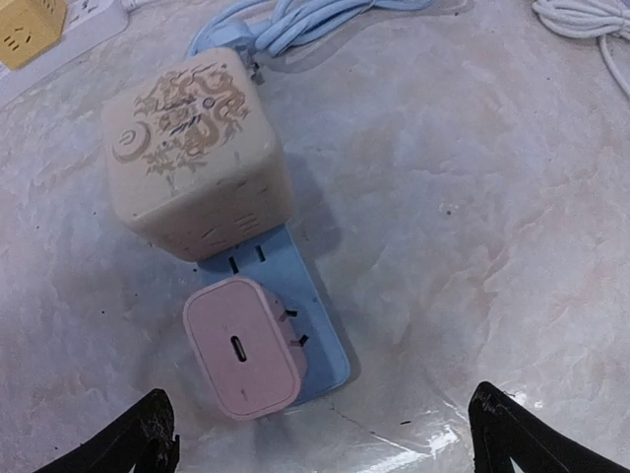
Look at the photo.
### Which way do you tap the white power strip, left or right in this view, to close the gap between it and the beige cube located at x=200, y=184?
right

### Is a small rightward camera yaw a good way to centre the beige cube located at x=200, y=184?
no

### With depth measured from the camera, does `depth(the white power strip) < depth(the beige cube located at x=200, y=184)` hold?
no

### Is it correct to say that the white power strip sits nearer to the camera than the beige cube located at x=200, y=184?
no

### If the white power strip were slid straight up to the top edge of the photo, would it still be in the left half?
yes

